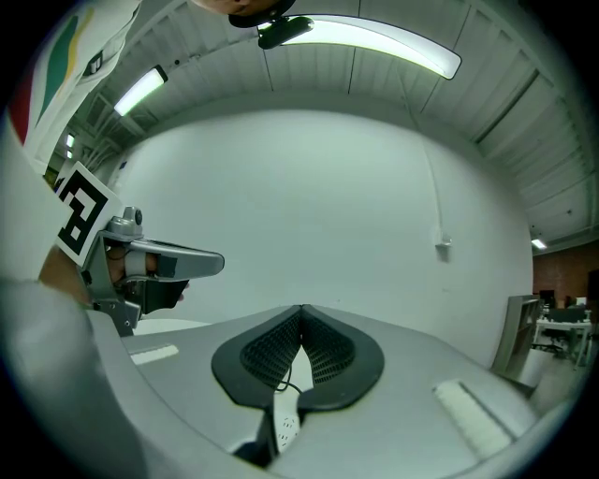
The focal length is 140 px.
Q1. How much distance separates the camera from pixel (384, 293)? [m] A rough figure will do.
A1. About 0.56 meters.

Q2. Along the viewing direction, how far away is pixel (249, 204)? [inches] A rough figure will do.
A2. About 27 inches.

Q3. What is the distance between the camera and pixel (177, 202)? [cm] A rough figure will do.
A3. About 74 centimeters.

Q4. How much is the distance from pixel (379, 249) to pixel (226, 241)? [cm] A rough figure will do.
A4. About 74 centimeters.

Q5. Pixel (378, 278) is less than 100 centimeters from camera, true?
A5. Yes.

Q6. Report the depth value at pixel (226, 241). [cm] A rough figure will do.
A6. About 66 centimeters.

